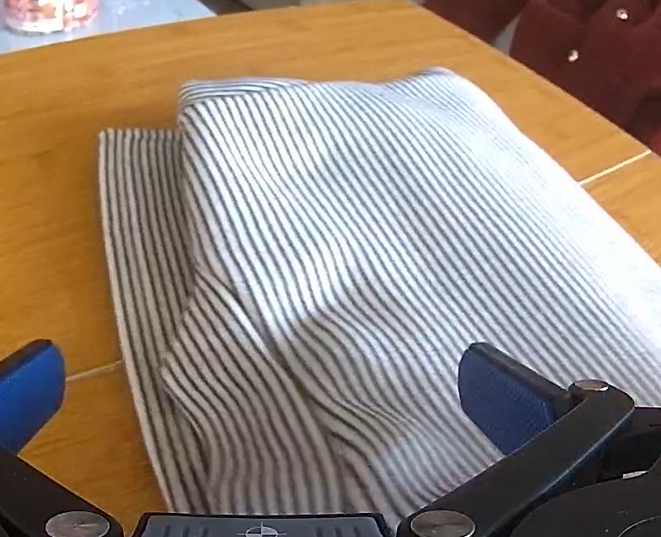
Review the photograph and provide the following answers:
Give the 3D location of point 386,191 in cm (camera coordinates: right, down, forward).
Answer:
(2.0, -2.7, 22.2)

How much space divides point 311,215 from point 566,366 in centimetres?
9.7

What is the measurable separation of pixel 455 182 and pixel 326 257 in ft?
0.213

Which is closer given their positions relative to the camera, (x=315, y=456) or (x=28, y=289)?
(x=315, y=456)

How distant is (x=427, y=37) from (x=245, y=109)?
0.268 m

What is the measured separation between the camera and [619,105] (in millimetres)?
683

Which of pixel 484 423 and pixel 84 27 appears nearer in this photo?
pixel 484 423

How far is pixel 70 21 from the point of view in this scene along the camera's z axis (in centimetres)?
62.4

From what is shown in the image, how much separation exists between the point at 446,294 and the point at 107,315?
117 millimetres

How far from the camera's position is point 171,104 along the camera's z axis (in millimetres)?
325

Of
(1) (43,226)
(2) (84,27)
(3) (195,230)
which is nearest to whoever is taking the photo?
(3) (195,230)

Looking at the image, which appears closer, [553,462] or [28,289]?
[553,462]

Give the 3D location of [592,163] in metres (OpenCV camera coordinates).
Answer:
(0.160, -0.059, 0.350)

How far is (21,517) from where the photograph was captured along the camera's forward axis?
62mm

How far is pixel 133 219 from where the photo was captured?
22.8 cm

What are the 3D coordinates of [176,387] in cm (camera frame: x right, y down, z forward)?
(-4.5, 3.6, 17.8)

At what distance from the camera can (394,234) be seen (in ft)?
0.682

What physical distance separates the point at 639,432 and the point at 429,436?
72 millimetres

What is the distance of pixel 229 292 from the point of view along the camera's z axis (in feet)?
0.609

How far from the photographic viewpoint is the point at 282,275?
18.9cm

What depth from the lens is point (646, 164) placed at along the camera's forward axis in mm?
362

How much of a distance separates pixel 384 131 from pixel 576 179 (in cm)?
15.0

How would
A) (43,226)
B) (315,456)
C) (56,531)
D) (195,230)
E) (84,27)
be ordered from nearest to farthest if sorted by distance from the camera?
1. (56,531)
2. (315,456)
3. (195,230)
4. (43,226)
5. (84,27)
